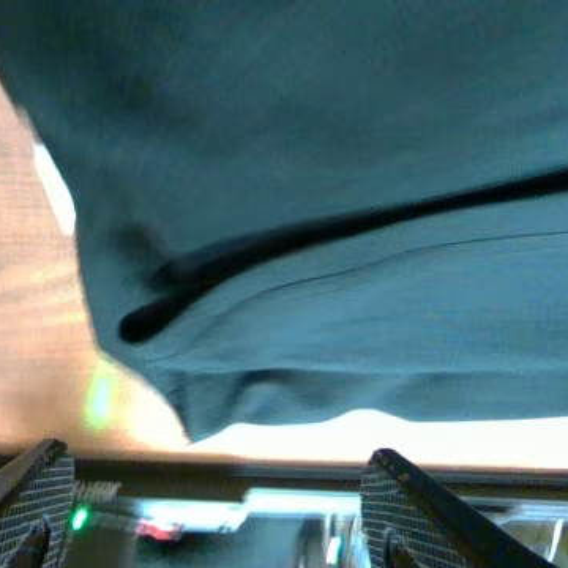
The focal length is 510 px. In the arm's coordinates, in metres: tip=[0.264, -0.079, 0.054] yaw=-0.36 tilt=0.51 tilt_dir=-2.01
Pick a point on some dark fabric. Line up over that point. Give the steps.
Dark fabric: pixel (253, 123)
Going straight down, the gripper lands at: (230, 210)
Gap right in the picture ≈ 0.005 m
Gap up in the picture ≈ 0.027 m
Picture right, in the arm's axes = (cos(yaw), sin(yaw)) = (cos(-0.36), sin(-0.36)) = (0.936, -0.352)
Picture up, in the arm's axes = (-sin(yaw), cos(yaw)) = (0.352, 0.936)
Move = gap right · picture right + gap up · picture up = 0.005 · (0.936, -0.352) + 0.027 · (0.352, 0.936) = (0.014, 0.024) m
Goal = tip + move = (0.264, -0.079) + (0.014, 0.024) = (0.278, -0.055) m
Length of the move = √(0.014² + 0.024²) = 0.028 m
Lined up before the move (within 0.02 m)? 0.028 ≥ 0.02, so no
